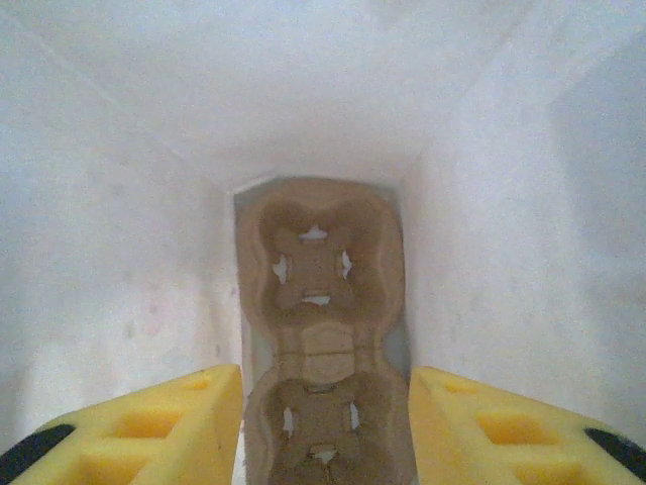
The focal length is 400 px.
1. Tell me how far into the scene the spot at x=496, y=431 sits, measured from the camera. Give it in cm.
7.1 centimetres
2. Could you estimate how far the spot at x=255, y=412 is from the camera? Give it in cm.
24.6 centimetres
3. Does the spot at x=305, y=243 lie farther from the camera than the spot at x=68, y=450? (Y/N)
Y
4. Depth check: which is nearer the camera, the spot at x=513, y=406 or the spot at x=344, y=287?
the spot at x=513, y=406
5. Need depth of the spot at x=339, y=241 from the camera. Give it in cm.
29.8 centimetres
6. What's the length of the vector from the spot at x=344, y=287 to the spot at x=305, y=243? Give it in cm.
4.4 centimetres
